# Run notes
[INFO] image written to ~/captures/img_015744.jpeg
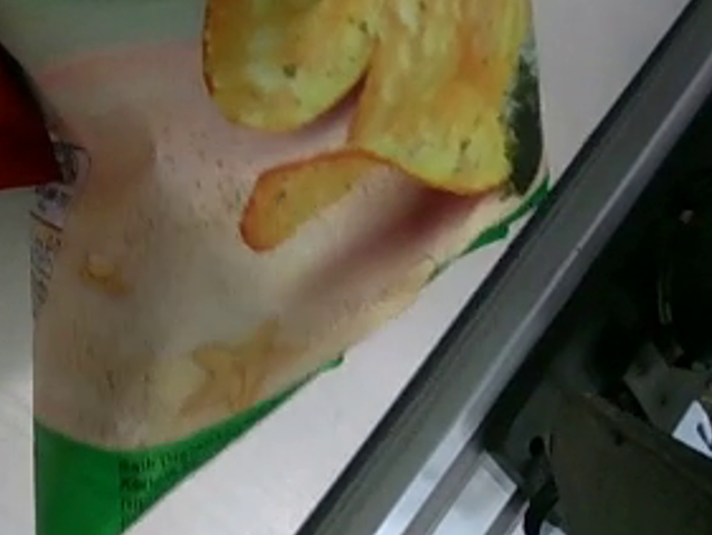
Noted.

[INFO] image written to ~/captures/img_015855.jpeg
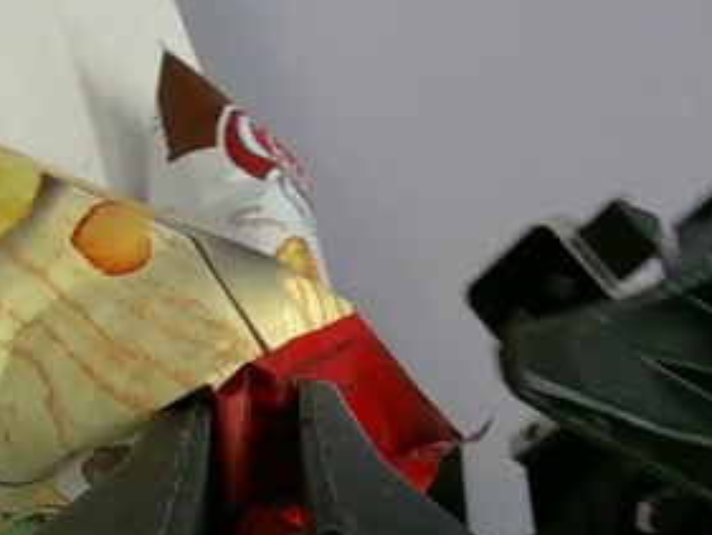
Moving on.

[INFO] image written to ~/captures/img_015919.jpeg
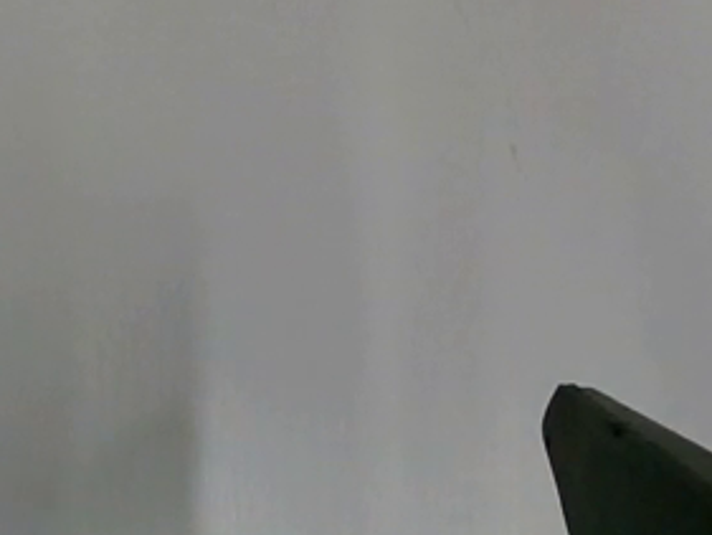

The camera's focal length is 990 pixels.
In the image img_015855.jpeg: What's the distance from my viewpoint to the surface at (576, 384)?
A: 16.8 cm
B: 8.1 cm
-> A
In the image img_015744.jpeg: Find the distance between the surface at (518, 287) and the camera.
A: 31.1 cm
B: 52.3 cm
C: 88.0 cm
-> A
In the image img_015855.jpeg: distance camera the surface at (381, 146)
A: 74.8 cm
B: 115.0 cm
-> A
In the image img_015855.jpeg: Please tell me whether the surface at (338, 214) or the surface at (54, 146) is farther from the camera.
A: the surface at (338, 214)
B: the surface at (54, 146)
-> A
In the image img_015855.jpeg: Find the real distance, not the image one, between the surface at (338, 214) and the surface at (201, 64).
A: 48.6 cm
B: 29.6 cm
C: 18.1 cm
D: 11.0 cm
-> C
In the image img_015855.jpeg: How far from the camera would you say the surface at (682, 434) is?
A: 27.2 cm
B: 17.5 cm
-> B
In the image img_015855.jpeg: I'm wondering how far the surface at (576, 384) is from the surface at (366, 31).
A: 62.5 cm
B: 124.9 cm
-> A
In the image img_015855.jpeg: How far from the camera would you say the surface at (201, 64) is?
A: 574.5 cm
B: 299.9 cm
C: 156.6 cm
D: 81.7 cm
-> D
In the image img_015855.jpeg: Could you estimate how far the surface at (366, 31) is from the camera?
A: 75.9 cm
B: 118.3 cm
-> A
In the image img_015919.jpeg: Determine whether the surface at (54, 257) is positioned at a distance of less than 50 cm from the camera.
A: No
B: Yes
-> B
